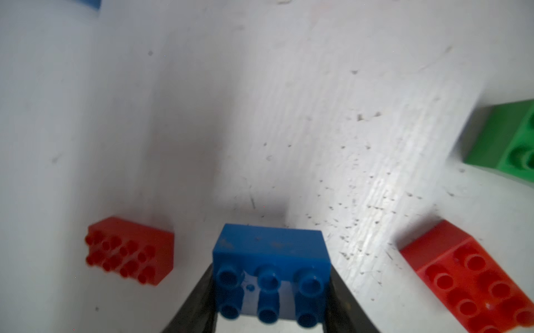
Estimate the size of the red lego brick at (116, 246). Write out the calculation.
Physical size ≈ 6.9 cm
Edge pixels: (85, 238), (173, 263)
Size in the image = √((173 - 85)² + (263 - 238)²) = 91 px
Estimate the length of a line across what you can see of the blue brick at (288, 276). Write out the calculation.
Physical size ≈ 4.6 cm
Edge pixels: (213, 271), (329, 280)
Size in the image = √((329 - 213)² + (280 - 271)²) = 116 px
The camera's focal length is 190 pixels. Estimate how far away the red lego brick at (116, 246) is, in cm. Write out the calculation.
Distance from the camera = focal length × physical size / size in the image = 190 × 6.9 / 91 = 14.4 cm
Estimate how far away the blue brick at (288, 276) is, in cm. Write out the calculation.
Distance from the camera = focal length × physical size / size in the image = 190 × 4.6 / 116 = 7.5 cm
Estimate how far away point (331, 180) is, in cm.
12.0
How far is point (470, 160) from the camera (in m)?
0.100
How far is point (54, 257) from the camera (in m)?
0.190
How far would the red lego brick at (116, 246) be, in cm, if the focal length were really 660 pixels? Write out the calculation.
Distance from the camera = focal length × physical size / size in the image = 660 × 6.9 / 91 = 50.0 cm
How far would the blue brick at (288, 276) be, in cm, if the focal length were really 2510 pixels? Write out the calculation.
Distance from the camera = focal length × physical size / size in the image = 2510 × 4.6 / 116 = 99.5 cm
